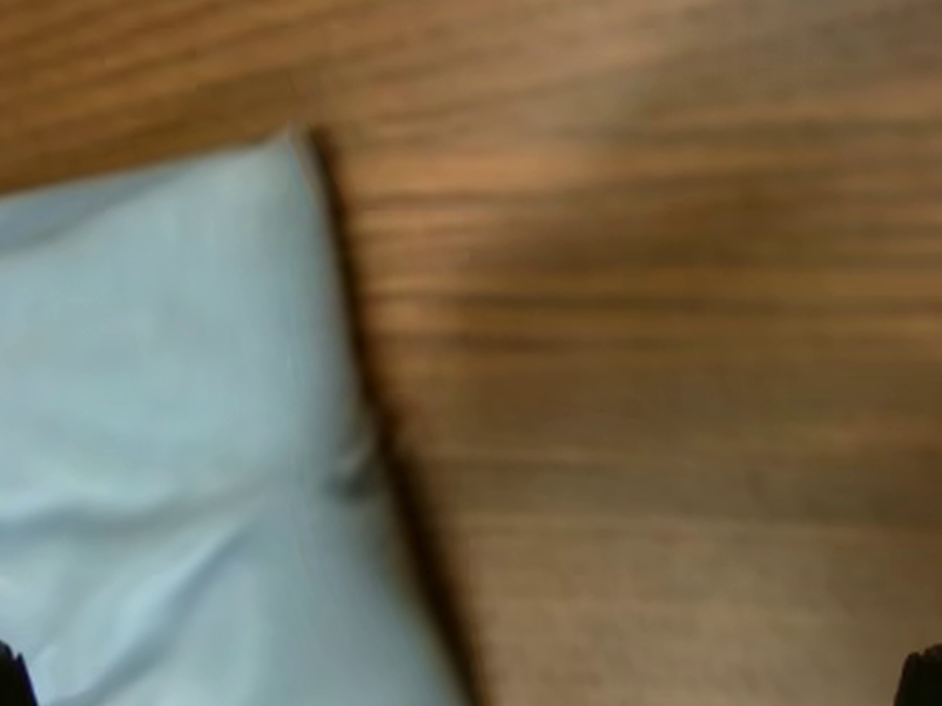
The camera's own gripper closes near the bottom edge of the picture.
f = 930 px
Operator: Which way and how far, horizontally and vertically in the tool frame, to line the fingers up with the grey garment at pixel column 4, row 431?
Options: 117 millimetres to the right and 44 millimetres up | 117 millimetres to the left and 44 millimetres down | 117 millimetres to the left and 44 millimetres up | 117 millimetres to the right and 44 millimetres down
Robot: 117 millimetres to the left and 44 millimetres down
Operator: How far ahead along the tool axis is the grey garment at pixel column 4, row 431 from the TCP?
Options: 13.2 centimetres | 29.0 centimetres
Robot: 13.2 centimetres
